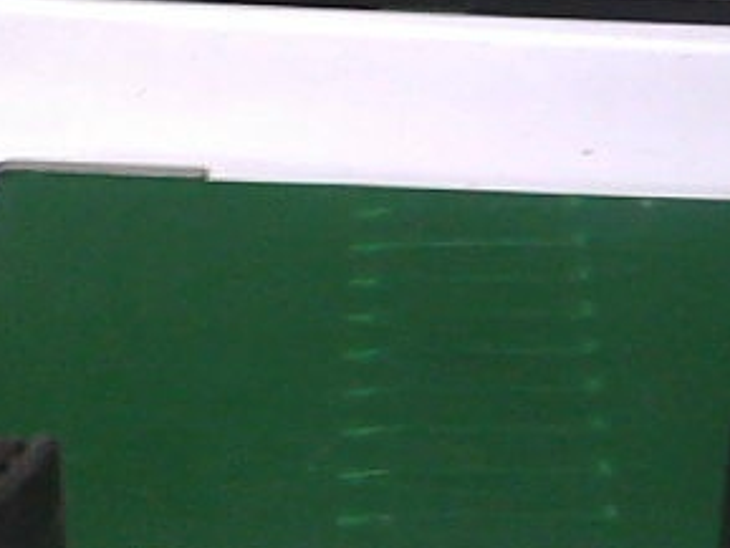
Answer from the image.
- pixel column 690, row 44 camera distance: 0.587 m
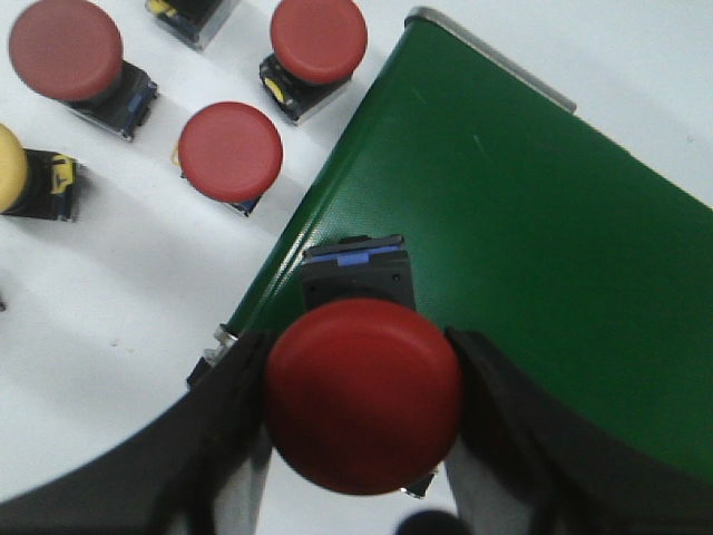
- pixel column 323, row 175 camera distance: 0.220 m
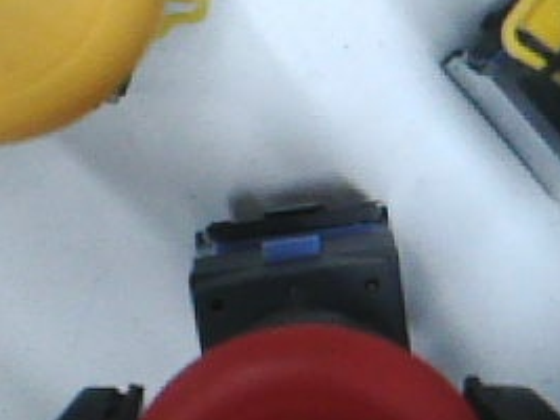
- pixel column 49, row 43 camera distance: 0.095 m
